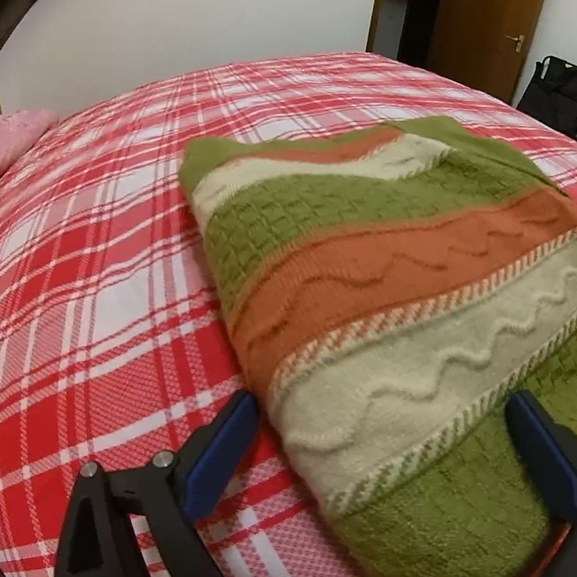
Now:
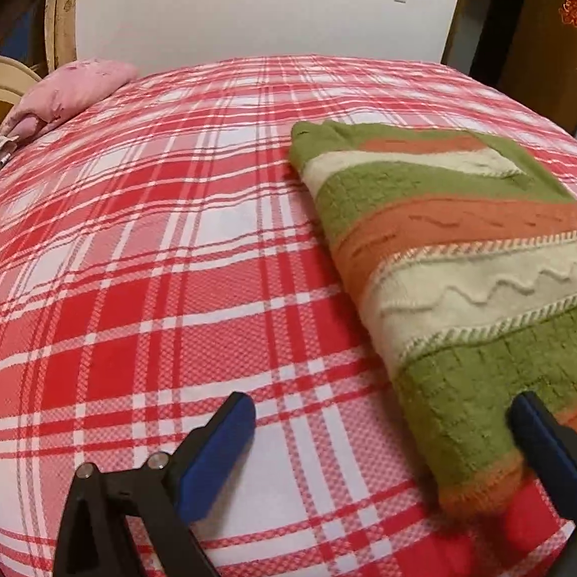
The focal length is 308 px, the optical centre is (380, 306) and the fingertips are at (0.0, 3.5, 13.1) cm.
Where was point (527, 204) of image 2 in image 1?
[473, 218]
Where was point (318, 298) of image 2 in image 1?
[221, 395]
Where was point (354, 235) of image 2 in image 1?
[245, 316]
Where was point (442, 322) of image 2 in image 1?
[369, 459]
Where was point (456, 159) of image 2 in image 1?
[375, 163]
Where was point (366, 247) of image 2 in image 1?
[257, 342]
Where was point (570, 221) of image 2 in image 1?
[531, 232]
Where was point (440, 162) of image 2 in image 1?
[354, 170]
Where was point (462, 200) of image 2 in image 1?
[385, 231]
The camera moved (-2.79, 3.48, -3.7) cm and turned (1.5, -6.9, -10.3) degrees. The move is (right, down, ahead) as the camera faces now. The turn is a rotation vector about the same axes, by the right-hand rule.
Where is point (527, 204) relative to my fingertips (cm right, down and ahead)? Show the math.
In image 1: (473, 218)
Lens distortion: too large to triangulate
Depth by eye ≈ 17.2 cm
Right of the camera ≈ 9.3 cm
Down from the camera ≈ -6.5 cm
From the fingertips = (right, down, depth) − fingertips = (9.3, -6.5, 17.2) − (0.0, 3.5, 13.1) = (9.3, -10.0, 4.1) cm
If I closed now, would that point be between the fingertips? no
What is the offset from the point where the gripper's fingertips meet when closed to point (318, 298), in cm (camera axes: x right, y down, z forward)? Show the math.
In image 1: (221, 395)
Lens distortion: too large to triangulate
Depth by eye ≈ 16.0 cm
Right of the camera = (x − centre x) × depth / focal length = (318 − 380) × 16.0 / 308 = -3.2 cm
Down from the camera = (y − centre y) × depth / focal length = (298 − 306) × 16.0 / 308 = -0.4 cm
From the fingertips = (right, down, depth) − fingertips = (-3.2, -0.4, 16.0) − (0.0, 3.5, 13.1) = (-3.2, -3.9, 2.9) cm
If I closed now, would that point be between the fingertips? no
